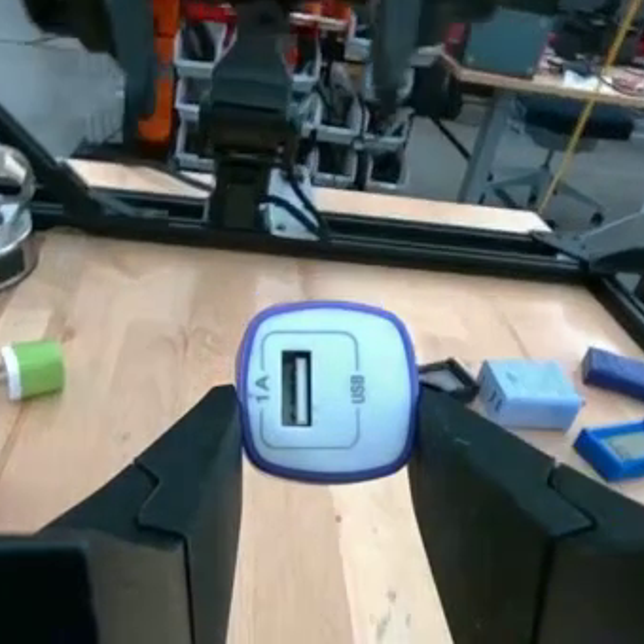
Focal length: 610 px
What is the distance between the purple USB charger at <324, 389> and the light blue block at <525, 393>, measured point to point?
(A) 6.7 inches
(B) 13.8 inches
B
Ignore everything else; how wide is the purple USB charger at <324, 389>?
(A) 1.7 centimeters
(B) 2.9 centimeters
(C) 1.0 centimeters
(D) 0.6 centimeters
B
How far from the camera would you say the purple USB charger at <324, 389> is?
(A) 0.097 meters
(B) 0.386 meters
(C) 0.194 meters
A
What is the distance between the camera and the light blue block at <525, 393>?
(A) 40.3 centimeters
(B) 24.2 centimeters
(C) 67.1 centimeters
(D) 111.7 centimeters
A
